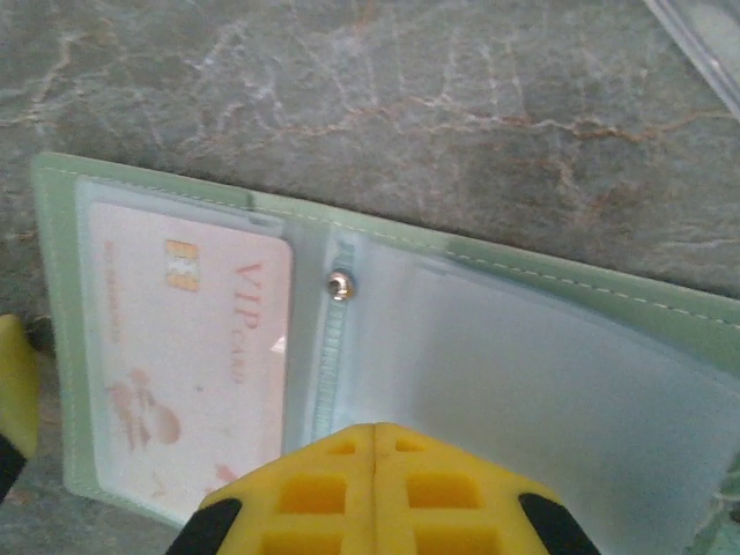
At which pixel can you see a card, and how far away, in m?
(191, 347), 0.118 m

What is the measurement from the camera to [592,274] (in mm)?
81

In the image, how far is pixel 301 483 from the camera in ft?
0.233

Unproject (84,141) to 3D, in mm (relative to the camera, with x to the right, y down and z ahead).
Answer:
(-75, -34, 115)

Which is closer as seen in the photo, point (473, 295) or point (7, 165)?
point (473, 295)

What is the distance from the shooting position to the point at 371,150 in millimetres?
90

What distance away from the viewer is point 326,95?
90 millimetres

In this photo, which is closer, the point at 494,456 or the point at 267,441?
the point at 494,456

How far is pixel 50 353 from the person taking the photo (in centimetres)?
14.2

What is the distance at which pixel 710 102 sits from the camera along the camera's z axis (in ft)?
0.229

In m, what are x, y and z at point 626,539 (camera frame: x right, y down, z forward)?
(0.053, 0.056, 0.094)

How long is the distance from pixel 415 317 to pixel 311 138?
4.3 cm

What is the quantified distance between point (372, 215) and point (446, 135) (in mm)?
21

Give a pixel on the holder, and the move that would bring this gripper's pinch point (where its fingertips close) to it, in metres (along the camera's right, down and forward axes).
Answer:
(545,347), offset (0.032, -0.021, -0.007)

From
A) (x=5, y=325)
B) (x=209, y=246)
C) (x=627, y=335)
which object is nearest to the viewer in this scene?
(x=627, y=335)

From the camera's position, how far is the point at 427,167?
8.7 centimetres

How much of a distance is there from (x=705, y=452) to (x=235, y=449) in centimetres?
10.8

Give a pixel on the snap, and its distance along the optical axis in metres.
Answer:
(338, 286), 0.099 metres

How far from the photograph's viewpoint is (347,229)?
9.4 centimetres
